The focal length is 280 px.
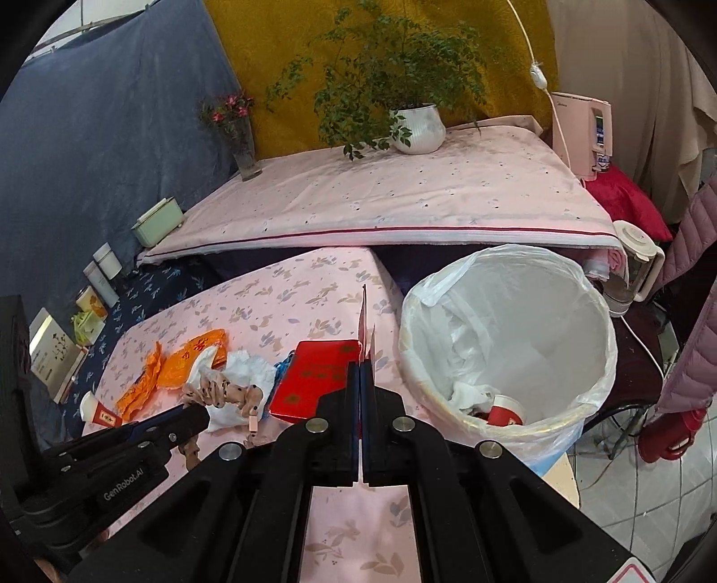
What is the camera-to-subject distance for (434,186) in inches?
19.77

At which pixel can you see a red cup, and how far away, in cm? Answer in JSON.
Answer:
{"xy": [507, 415], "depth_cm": 35.3}

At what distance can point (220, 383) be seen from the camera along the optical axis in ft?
0.528

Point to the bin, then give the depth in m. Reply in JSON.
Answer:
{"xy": [507, 350], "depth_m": 0.417}

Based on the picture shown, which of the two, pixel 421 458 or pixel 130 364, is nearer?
pixel 421 458

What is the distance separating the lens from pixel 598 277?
12.76 inches

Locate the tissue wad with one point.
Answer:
[251,366]

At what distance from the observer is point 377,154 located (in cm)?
75.9

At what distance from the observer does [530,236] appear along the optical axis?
0.340 meters

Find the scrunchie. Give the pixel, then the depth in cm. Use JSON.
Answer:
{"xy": [224, 393], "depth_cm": 16.1}

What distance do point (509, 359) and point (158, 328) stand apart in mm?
680

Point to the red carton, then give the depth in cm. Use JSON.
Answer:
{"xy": [318, 377], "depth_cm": 15.6}

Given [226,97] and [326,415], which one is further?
[226,97]

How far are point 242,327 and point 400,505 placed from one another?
1.068 ft

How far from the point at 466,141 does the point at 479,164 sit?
230 mm

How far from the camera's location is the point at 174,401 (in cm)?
31.7

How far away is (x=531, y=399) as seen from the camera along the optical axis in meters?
0.363

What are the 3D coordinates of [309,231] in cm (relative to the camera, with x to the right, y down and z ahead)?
(-9.2, -12.8, 49.0)

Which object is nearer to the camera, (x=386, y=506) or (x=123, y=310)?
(x=386, y=506)

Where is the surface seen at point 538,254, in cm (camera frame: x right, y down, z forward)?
(23.3, -6.1, 30.5)

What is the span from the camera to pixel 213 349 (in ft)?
1.046

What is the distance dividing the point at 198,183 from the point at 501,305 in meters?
1.259
